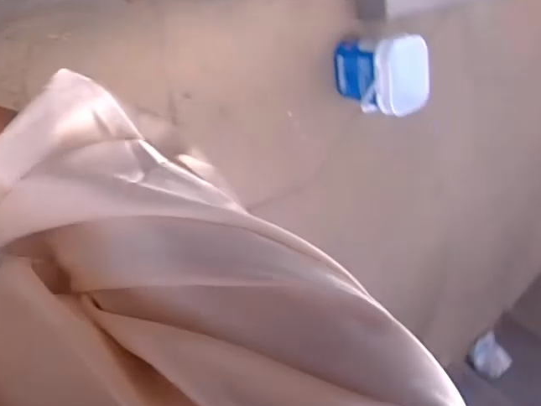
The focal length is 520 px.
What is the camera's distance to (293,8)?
5.202ft

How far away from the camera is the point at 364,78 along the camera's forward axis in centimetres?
171.4

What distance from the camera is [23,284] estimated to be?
262 millimetres

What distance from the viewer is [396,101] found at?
1.694m

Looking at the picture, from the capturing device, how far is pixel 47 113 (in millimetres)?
298

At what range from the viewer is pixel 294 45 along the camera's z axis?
1649mm

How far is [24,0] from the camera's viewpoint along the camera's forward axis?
43.25 inches

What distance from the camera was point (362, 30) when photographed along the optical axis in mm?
1787

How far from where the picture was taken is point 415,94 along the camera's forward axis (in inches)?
69.60
